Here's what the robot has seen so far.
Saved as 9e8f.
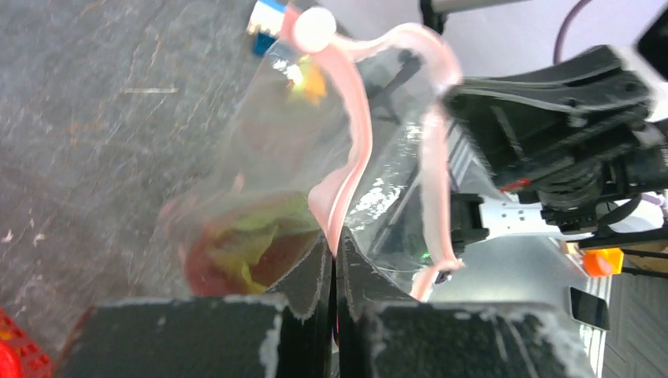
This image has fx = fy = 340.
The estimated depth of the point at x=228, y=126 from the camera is 0.50 metres.
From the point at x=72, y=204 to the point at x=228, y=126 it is 0.21 metres.
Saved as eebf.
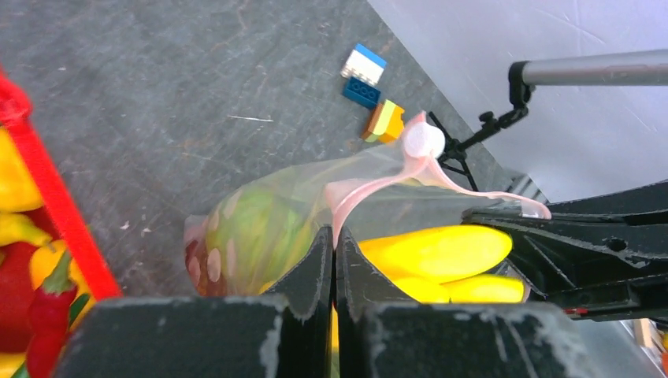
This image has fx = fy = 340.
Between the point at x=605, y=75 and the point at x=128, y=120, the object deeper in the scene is the point at x=128, y=120.
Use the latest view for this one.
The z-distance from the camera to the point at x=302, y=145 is 0.55 metres.
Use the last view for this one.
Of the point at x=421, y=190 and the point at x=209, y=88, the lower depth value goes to the point at x=421, y=190.
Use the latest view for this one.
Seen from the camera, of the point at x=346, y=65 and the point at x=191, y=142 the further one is the point at x=346, y=65.
